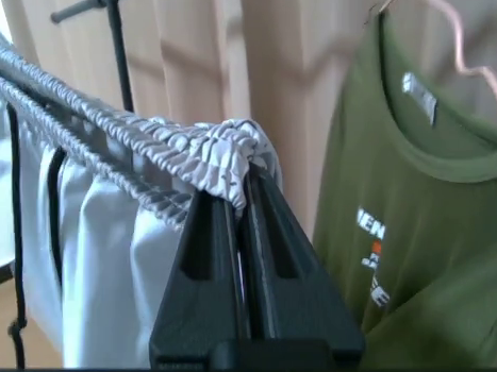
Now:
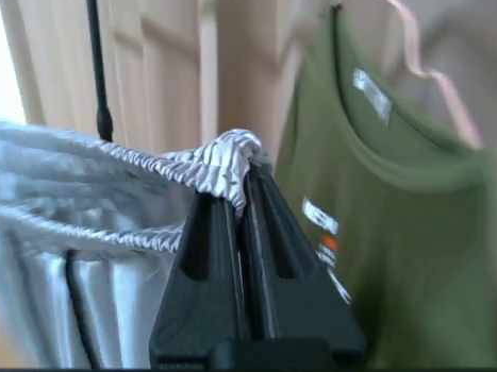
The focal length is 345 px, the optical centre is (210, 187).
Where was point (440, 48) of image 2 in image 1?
[481, 50]
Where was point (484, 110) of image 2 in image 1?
out of view
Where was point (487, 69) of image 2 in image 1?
out of view
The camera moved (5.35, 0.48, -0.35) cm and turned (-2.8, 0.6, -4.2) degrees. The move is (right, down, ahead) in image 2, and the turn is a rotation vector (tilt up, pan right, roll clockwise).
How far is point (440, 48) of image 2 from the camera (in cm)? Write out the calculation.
In image 1: (481, 50)
Lens distortion: too large to triangulate
Depth ≈ 36.9 cm
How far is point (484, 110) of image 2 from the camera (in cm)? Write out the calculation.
In image 1: out of view, so can't triangulate
Depth ≈ 36.0 cm
